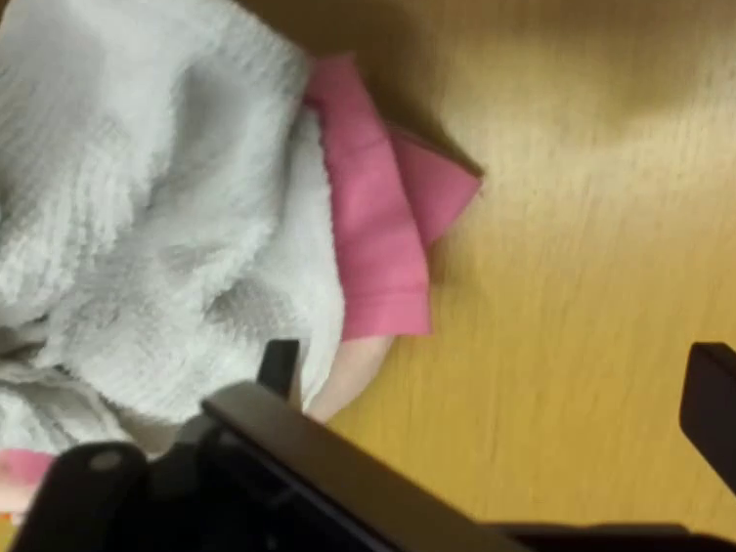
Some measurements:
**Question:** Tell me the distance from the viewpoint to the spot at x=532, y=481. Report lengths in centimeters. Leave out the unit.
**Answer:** 30.9

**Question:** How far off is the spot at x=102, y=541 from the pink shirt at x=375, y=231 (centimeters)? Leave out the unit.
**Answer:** 16.6

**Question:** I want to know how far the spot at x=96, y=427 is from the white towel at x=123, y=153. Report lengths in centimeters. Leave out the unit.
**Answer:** 11.8

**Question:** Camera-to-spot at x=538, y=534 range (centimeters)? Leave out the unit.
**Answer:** 9.3

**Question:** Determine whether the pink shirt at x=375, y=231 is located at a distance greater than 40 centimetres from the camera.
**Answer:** no

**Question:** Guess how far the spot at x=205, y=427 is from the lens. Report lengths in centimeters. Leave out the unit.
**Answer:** 11.5

